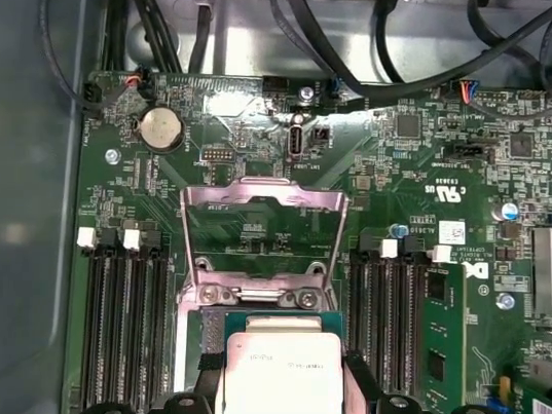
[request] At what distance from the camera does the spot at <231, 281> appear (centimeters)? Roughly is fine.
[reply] 19 cm
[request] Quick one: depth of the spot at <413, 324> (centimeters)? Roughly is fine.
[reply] 19 cm
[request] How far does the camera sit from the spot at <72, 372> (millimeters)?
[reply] 186 mm
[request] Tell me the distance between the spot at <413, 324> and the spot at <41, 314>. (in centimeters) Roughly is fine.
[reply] 17 cm
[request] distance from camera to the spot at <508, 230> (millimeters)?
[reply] 203 mm
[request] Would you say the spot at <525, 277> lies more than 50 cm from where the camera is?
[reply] no
